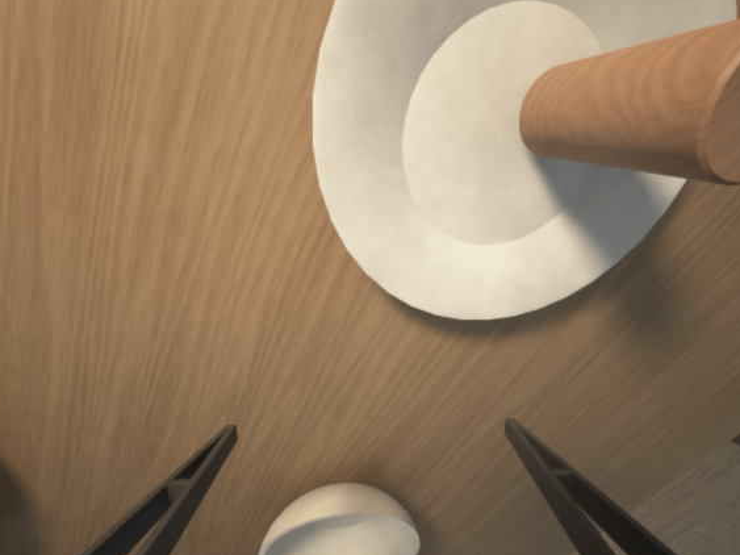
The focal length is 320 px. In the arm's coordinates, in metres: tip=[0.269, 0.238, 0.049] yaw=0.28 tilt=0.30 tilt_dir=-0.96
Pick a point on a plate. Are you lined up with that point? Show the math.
Plate: pixel (460, 149)
Spot straight below the gripper: (357, 313)
Gap right in the picture ≈ 0.045 m
Gap up in the picture ≈ 0.080 m
Picture right, in the arm's axes = (cos(yaw), sin(yaw)) = (cos(0.28), sin(0.28)) = (0.961, 0.276)
Picture up, in the arm's axes = (-sin(yaw), cos(yaw)) = (-0.276, 0.961)
Move = gap right × picture right + gap up × picture up = 0.045 × (0.961, 0.276) + 0.080 × (-0.276, 0.961) = (0.021, 0.089) m
Goal = tip + move = (0.269, 0.238) + (0.021, 0.089) = (0.290, 0.327) m
Distance to move = √(0.021² + 0.089²) = 0.091 m
Lined up (within 0.02 m)? 0.091 ≥ 0.02, so no
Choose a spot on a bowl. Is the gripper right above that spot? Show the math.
Bowl: pixel (338, 541)
Spot straight below the gripper: (357, 313)
Gap right in the picture ≈ -0.023 m
Gap up in the picture ≈ -0.213 m
Picture right, in the arm's axes = (cos(yaw), sin(yaw)) = (cos(0.28), sin(0.28)) = (0.961, 0.276)
Picture up, in the arm's axes = (-sin(yaw), cos(yaw)) = (-0.276, 0.961)
Move = gap right × picture right + gap up × picture up = -0.023 × (0.961, 0.276) + (-0.213) × (-0.276, 0.961) = (0.037, -0.211) m
Goal = tip + move = (0.269, 0.238) + (0.037, -0.211) = (0.306, 0.027) m
Distance to move = √(0.037² + (-0.211)²) = 0.214 m
Lined up (within 0.02 m)? 0.214 ≥ 0.02, so no
